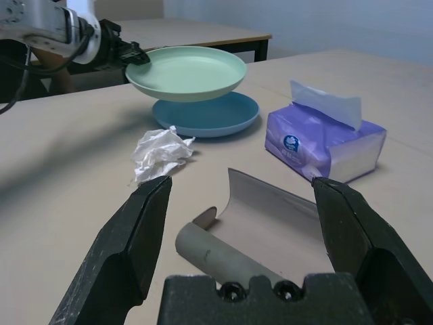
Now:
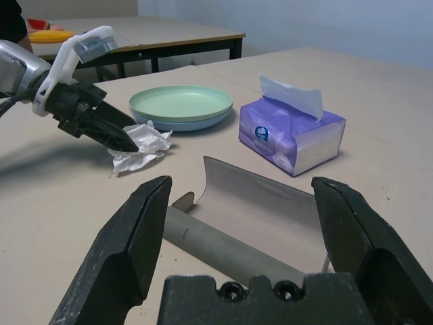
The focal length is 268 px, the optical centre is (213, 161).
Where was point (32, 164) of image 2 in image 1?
[52, 169]
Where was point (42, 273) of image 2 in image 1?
[54, 290]
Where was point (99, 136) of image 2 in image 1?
moved
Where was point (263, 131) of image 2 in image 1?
[293, 141]
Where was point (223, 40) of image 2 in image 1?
[249, 41]
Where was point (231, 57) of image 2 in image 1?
[256, 59]
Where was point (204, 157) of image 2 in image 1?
[229, 169]
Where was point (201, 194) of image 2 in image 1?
[224, 209]
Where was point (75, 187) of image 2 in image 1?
[93, 194]
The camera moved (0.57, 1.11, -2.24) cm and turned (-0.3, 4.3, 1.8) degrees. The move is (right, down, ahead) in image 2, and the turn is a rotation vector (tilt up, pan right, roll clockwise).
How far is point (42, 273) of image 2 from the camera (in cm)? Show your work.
Same point in image 1: (54, 290)
Lens distortion: small
Corrected for the turn = (54, 290) rotated by (0.3, -4.3, -1.8) degrees = (30, 300)
Shift in y = 300 - 273 = 27 px
Pixels from centre = 300 - 161 = 139 px
Depth = (focal length * move down - pixels from centre * move ahead) / shift = (268 * 1.11 - 139 * (-2.24)) / 27 = (297.48 - (-311.36)) / 27 = 608.84 / 27 = 22.5 cm
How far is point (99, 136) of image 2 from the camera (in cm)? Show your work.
Same point in image 1: it moved, so can't triangulate
Depth by eye ≈ 32.6 cm
